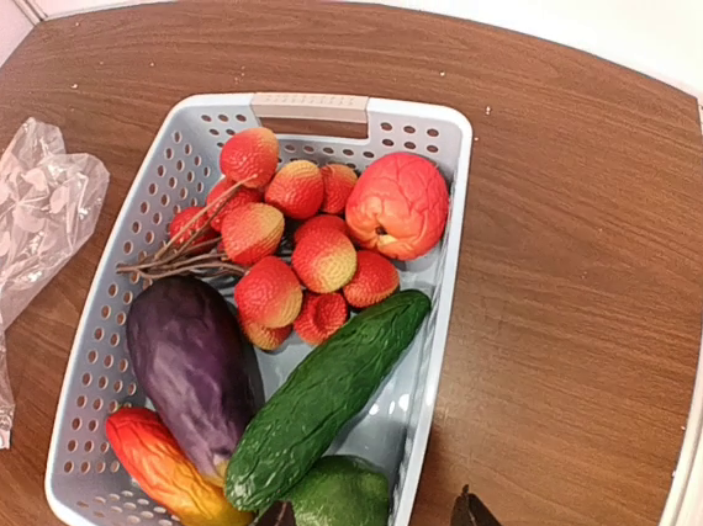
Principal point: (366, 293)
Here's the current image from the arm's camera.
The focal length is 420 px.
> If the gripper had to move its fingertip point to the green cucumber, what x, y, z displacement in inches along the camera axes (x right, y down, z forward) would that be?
(-0.8, -0.2, 4.9)
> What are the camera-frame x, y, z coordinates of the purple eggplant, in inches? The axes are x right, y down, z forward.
(-3.9, 1.2, 8.6)
